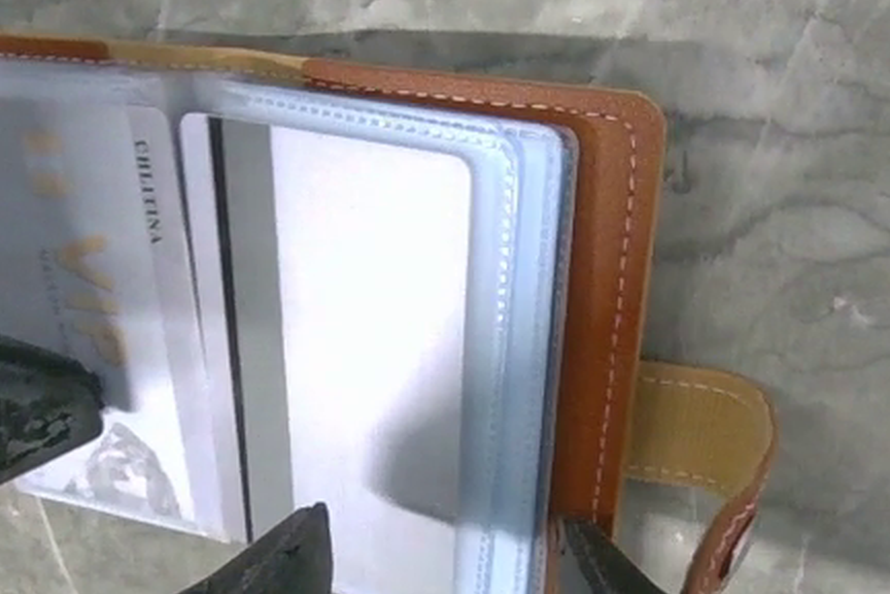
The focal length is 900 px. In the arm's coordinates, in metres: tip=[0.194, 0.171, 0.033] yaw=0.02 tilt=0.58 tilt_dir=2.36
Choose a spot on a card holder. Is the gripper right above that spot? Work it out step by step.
Card holder: at (660, 421)
Where the gripper would land: (454, 510)
Gap right in the image ~ 0.030 m
Gap up in the image ~ 0.016 m
Image right, in the arm's axes = (cos(yaw), sin(yaw)) = (cos(0.02), sin(0.02)) = (1.000, 0.020)
Image up, in the arm's axes = (-sin(yaw), cos(yaw)) = (-0.020, 1.000)
Move = gap right * image right + gap up * image up = 0.030 * (1.000, 0.020) + 0.016 * (-0.020, 1.000) = (0.030, 0.017) m
Target = tip + move = (0.194, 0.171) + (0.030, 0.017) = (0.224, 0.188) m
Length of the move = sqrt(0.030**2 + 0.017**2) = 0.034 m
Lined up (within 0.02 m)? 0.034 >= 0.02, so no
